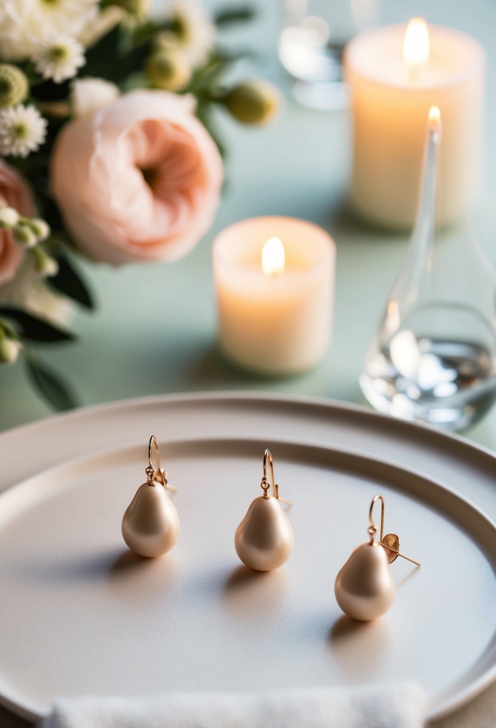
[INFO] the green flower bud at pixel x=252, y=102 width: 17 mm.
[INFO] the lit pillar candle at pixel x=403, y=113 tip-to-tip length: 86 mm.
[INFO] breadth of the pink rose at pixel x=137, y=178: 67 mm.
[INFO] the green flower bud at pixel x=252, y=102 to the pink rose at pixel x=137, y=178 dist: 68 mm.
